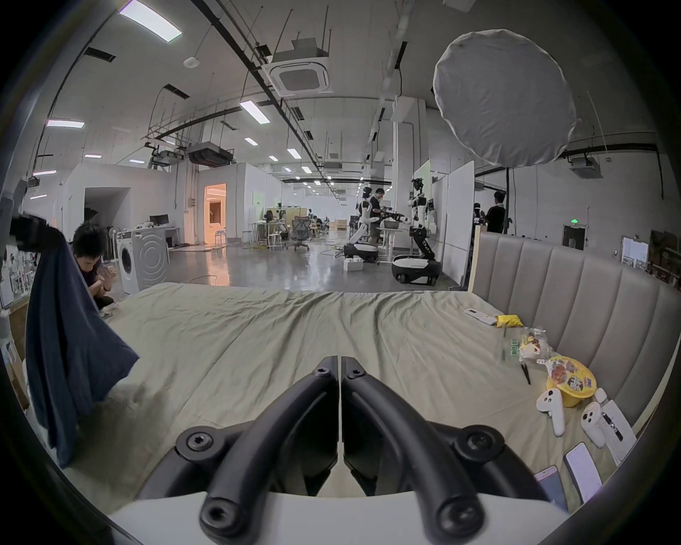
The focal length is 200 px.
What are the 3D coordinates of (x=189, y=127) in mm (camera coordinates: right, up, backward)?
(-5218, 5030, -4419)

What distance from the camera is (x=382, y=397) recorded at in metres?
0.069

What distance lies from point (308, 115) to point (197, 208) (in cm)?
525.2

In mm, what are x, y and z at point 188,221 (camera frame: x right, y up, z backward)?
(-5486, 1833, -5751)

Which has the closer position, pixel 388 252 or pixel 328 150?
pixel 388 252

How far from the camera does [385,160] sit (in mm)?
6432

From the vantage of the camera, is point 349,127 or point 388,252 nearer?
point 388,252

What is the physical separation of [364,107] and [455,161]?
11.928ft

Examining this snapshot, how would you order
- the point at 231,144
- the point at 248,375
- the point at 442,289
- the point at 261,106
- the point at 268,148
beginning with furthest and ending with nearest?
the point at 268,148
the point at 231,144
the point at 261,106
the point at 442,289
the point at 248,375

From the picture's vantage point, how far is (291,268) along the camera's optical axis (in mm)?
3694

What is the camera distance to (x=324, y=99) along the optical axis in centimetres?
486.8

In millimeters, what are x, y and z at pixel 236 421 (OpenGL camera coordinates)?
(-197, -280, -279)

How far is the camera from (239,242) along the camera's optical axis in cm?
642.1

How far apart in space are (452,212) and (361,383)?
136.51 inches

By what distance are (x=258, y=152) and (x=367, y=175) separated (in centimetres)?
433.9

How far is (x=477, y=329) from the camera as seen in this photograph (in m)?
0.623

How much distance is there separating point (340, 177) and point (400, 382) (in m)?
7.579

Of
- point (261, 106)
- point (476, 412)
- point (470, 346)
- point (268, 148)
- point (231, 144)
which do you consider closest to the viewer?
point (476, 412)

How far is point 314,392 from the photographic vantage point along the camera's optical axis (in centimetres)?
7.4

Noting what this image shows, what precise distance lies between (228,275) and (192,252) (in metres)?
3.221

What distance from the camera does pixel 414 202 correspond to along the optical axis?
2.569 m

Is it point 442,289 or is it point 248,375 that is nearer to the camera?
point 248,375

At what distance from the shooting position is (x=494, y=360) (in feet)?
1.450
